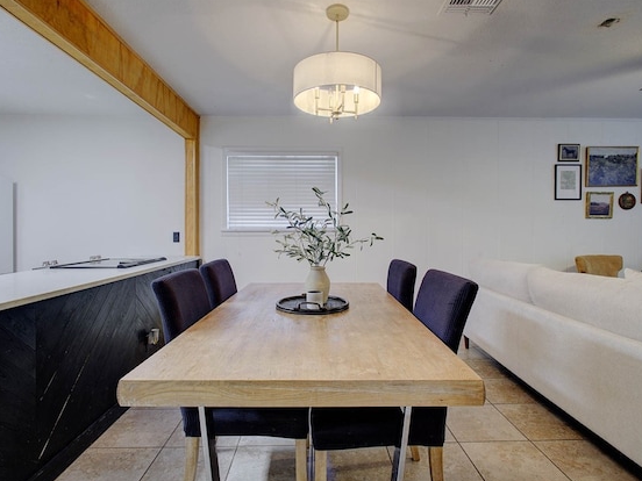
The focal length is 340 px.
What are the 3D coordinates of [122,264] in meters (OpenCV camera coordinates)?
(-1.52, 0.18, 2.63)

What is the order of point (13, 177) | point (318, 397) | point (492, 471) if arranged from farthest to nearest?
point (13, 177) → point (492, 471) → point (318, 397)

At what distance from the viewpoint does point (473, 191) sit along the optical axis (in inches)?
151

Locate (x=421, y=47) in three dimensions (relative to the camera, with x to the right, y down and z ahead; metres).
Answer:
(0.68, -1.31, 2.31)

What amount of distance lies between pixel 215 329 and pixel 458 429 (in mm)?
1588

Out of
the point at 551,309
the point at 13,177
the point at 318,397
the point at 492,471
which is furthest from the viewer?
the point at 13,177

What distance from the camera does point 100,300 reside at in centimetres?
204

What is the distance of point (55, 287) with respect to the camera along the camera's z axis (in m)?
1.72

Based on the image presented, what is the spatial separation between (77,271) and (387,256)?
9.18ft

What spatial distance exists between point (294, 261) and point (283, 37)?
222 cm

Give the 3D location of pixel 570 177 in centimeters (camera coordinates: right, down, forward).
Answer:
(282, -71, 384)

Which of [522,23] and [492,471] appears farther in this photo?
[522,23]

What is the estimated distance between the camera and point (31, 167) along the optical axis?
3.56 meters

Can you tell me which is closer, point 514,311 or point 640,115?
point 514,311

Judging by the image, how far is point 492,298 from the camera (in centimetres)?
268

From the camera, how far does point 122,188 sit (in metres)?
3.64

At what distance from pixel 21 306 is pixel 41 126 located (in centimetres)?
302

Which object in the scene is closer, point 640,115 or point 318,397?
point 318,397

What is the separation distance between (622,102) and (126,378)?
15.1 feet

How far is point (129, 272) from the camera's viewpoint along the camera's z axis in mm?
2311

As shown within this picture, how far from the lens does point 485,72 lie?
8.90ft

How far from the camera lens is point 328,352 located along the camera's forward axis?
3.73ft

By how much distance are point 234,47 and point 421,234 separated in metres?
2.57
